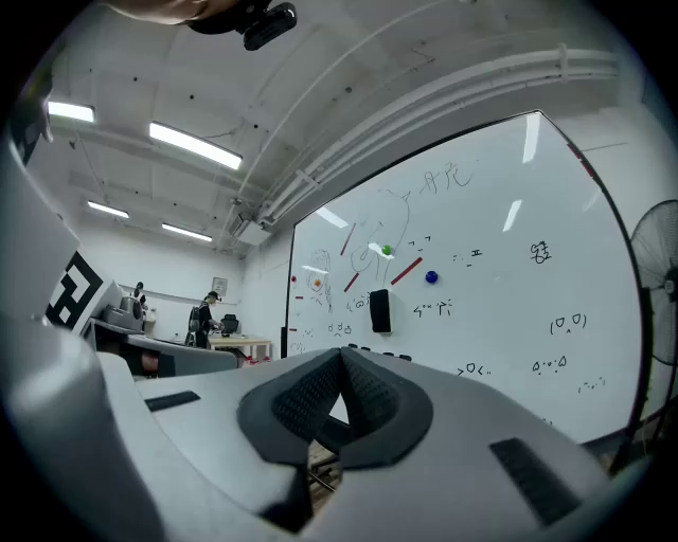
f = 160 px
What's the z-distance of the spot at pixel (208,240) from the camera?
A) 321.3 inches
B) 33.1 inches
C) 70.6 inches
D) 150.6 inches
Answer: D
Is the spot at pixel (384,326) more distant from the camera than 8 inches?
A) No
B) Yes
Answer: B
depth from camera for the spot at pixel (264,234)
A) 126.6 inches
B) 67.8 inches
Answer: A
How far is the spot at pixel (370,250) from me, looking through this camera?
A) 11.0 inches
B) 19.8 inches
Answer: B
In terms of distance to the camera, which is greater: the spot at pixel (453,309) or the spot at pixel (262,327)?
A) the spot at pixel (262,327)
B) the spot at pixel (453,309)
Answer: A
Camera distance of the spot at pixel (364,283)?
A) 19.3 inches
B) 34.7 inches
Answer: A
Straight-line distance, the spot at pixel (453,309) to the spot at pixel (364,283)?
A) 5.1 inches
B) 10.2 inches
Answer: B
